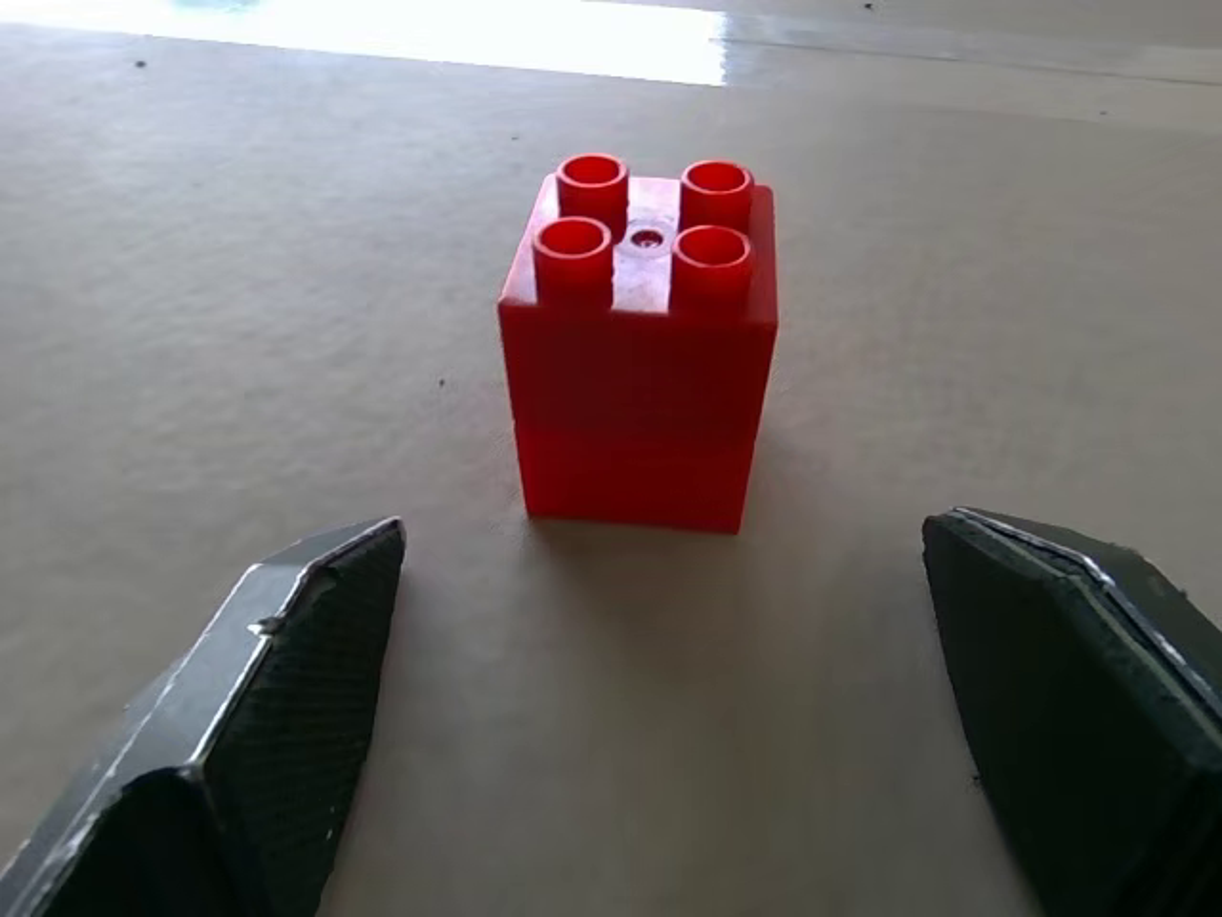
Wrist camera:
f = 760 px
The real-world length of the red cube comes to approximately 0.047 metres.
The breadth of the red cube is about 0.031 metres.
